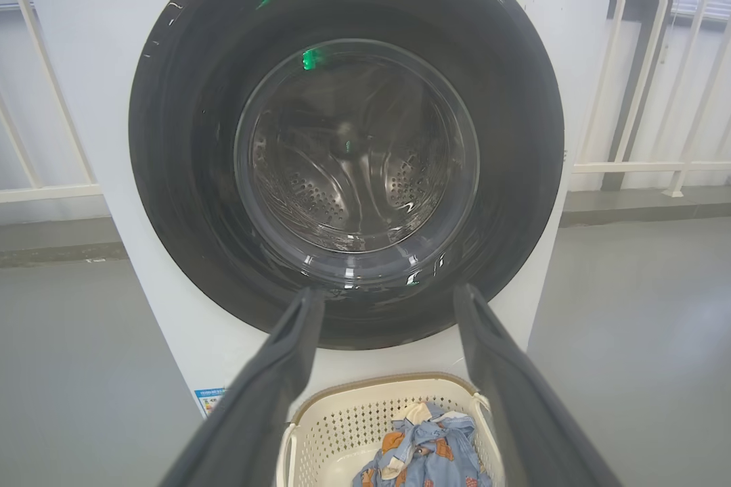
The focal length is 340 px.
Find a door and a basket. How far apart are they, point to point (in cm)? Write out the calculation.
Door: pixel (181, 170), depth ≈ 34.2 cm
Basket: pixel (344, 419), depth ≈ 53.5 cm
Gap in the image plane ≈ 39.0 cm
Depth gap = 53.5 - 34.2 = 19.3 cm
Straight-line distance = √(gap in the image plane² + depth gap²) = √(39.0² + 19.3²) = 43.5 cm
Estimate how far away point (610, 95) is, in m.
1.292
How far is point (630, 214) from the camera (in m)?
1.372
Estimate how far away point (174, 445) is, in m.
0.545
